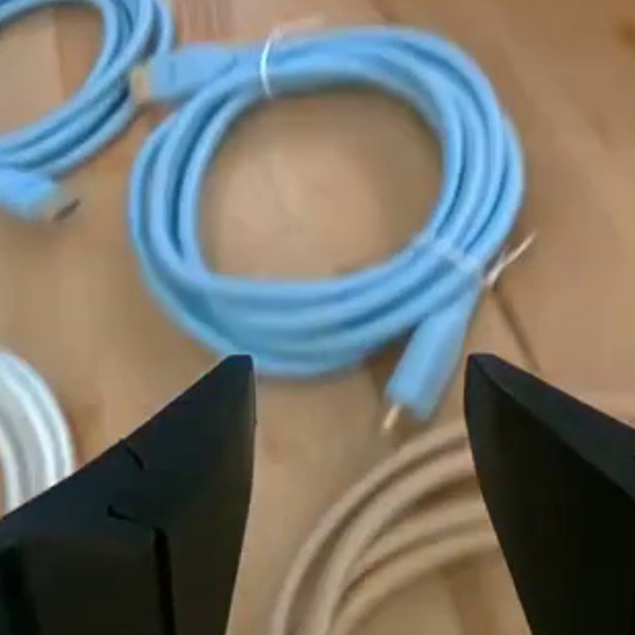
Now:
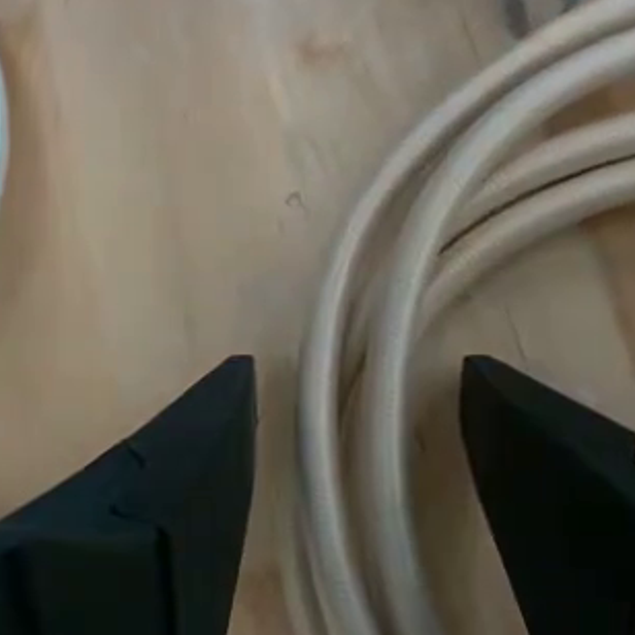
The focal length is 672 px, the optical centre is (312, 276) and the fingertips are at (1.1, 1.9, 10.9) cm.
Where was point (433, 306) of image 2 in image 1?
[342, 628]
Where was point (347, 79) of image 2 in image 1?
[297, 464]
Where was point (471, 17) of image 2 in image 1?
[370, 427]
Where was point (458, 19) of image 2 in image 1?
[363, 428]
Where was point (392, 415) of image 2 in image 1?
out of view
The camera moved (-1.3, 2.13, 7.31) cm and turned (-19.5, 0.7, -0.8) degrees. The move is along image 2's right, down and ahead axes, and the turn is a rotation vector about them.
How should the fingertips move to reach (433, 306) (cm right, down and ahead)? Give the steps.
Match in image 1: (342, 628)
Lens distortion: small
With the camera's turn undone = (342, 628) rotated by (19.5, -0.7, 0.8) degrees = (328, 372)
Disparity in x = 328 - 433 = -105 px
Pixels from centre = 328 - 312 = 16 px
Depth = (focal length × move right - pixels from centre × move ahead) / disparity = (672 × (-1.3) - 16 × 7.31) / (-105) = (-873.6 - 116.96) / (-105) = -990.56 / (-105) = 9.4 cm
Right of the camera = (x - centre x) × depth / focal length = (433 - 312) × 9.4 / 672 = 1.7 cm
Down from the camera = (y - centre y) × depth / focal length = (306 - 276) × 9.4 / 672 = 0.4 cm
Offset = (right, down, depth) - fingertips = (1.7, 0.4, 9.4) - (1.1, 1.9, 10.9) = (0.6, -1.5, -1.5) cm
Between the fingers? no
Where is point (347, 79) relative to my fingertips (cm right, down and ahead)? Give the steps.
Match in image 1: (297, 464)
Lens distortion: small
With the camera's turn undone = (297, 464) rotated by (19.5, -0.7, 0.8) degrees = (288, 230)
Disparity in y = 230 - 79 = 151 px
Pixels from centre = 230 - 276 = -46 px
Depth = (focal length × move down - pixels from centre × move ahead) / disparity = (672 × 2.13 - (-46) × 7.31) / 151 = (1431.36 - (-336.26)) / 151 = 1767.62 / 151 = 11.7 cm
Right of the camera = (x - centre x) × depth / focal length = (347 - 312) × 11.7 / 672 = 0.6 cm
Down from the camera = (y - centre y) × depth / focal length = (79 - 276) × 11.7 / 672 = -3.4 cm
Offset = (right, down, depth) - fingertips = (0.6, -3.4, 11.7) - (1.1, 1.9, 10.9) = (-0.5, -5.3, 0.8) cm
Between the fingers? no
